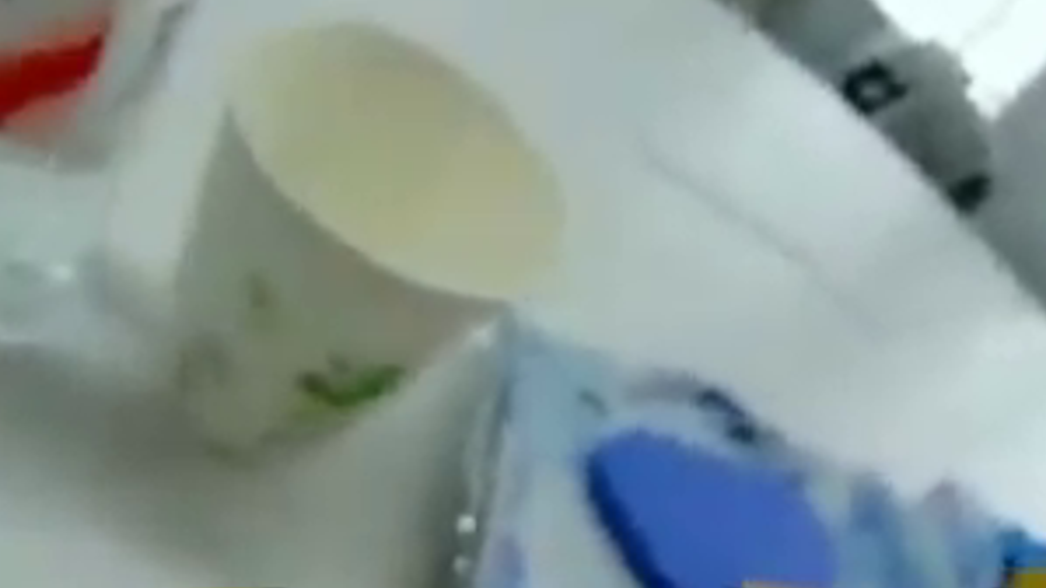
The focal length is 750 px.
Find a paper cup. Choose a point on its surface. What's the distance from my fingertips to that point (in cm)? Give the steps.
Where the fingertips would meet: pixel (481, 581), depth ≈ 12.4 cm
Paper cup: pixel (379, 211), depth ≈ 11.9 cm
Ahead = object depth - fingertip depth = 11.9 - 12.4 = -0.5 cm
Right of the fingertips ≈ -1.6 cm
Down from the fingertips ≈ -6.4 cm
Total distance = sqrt(ahead^2 + right^2 + down^2) = sqrt((-0.5)^2 + (-1.6)^2 + (-6.4)^2) = 6.6 cm
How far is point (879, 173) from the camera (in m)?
0.888
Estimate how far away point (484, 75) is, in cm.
35.8
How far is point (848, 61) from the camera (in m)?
2.436
